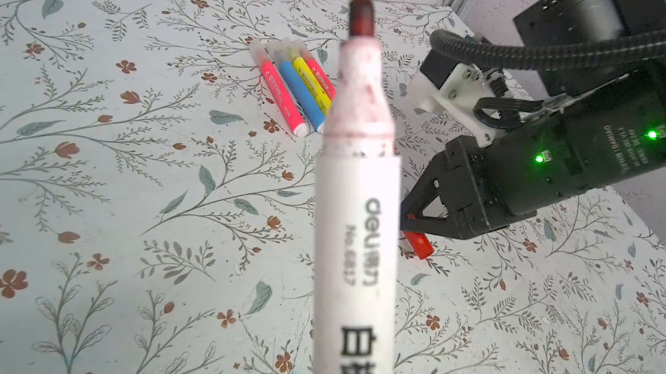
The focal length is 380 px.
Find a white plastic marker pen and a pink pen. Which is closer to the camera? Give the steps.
White plastic marker pen: pixel (357, 170), depth ≈ 6.3 cm
Pink pen: pixel (269, 73), depth ≈ 42.0 cm
Depths: 6.3 < 42.0
Answer: white plastic marker pen
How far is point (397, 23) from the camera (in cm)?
63.2
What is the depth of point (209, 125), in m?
0.365
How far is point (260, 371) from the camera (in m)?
0.263
